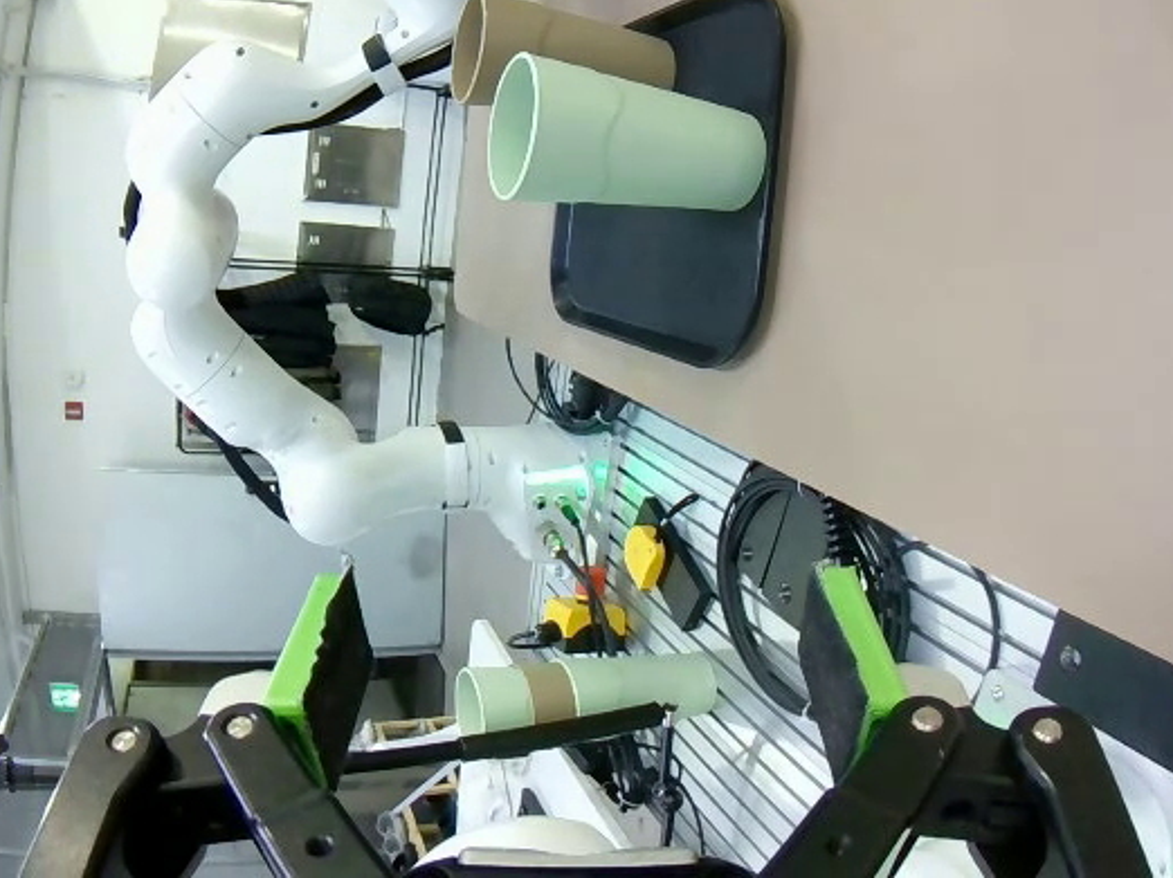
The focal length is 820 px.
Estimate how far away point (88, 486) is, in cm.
391.4
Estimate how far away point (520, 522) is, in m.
1.019
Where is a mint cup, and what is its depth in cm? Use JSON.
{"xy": [583, 135], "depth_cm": 43.5}
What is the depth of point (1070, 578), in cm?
28.3
